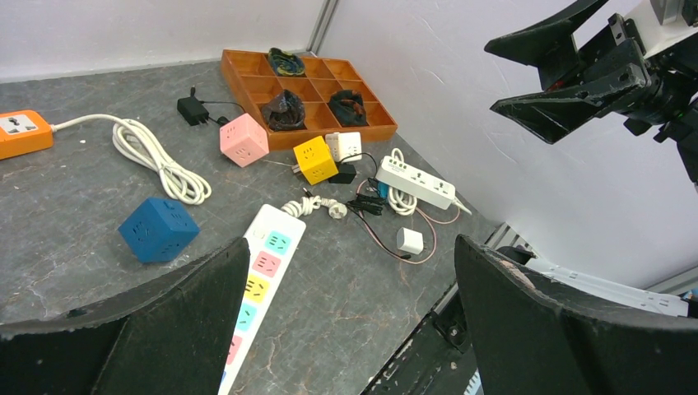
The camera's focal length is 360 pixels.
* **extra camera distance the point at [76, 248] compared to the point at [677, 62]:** 0.100 m
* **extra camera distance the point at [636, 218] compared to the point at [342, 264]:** 0.108 m
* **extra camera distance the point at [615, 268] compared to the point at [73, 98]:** 0.191 m
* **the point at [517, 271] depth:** 0.102 m
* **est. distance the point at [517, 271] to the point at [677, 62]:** 0.397 m
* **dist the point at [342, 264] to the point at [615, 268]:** 0.617 m
